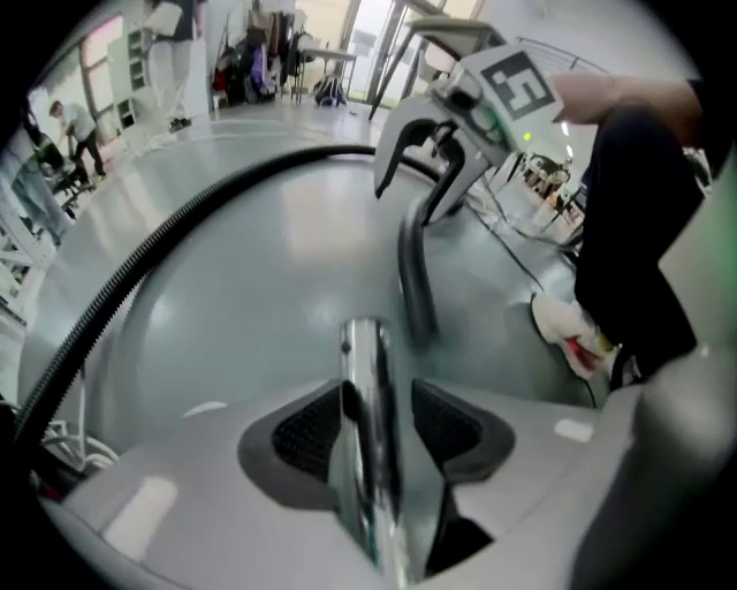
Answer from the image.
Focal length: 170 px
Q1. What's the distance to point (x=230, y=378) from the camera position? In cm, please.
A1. About 12.5 cm

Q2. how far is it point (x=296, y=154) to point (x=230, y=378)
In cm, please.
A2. About 47.8 cm

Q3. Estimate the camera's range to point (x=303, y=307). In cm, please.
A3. About 18.3 cm

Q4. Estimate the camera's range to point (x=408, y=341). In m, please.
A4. About 0.193 m

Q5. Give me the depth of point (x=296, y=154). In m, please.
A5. About 0.341 m

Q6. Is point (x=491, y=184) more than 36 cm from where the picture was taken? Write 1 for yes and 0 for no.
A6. 1

